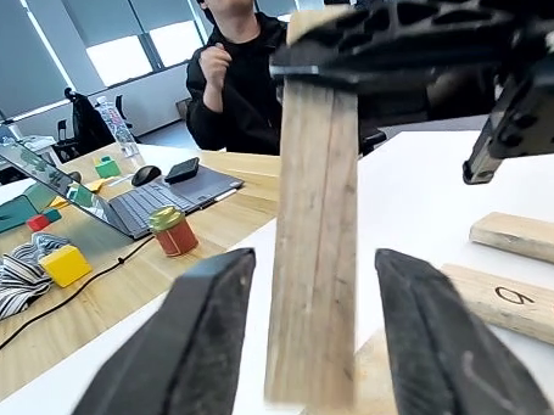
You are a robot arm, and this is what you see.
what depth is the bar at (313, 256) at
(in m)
0.114
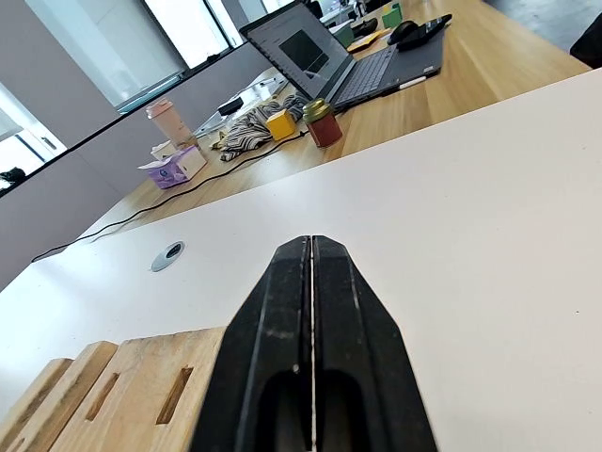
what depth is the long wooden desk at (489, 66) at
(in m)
0.453
